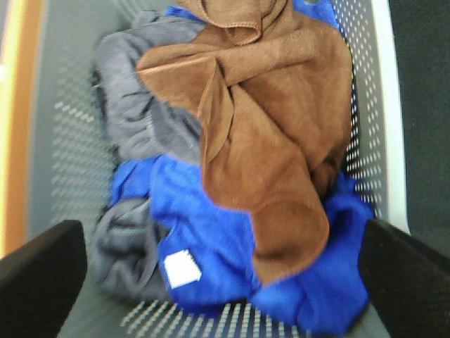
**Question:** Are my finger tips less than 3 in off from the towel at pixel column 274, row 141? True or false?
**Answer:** false

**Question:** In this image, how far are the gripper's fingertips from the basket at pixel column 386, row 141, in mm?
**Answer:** Around 159 mm, I'd say.

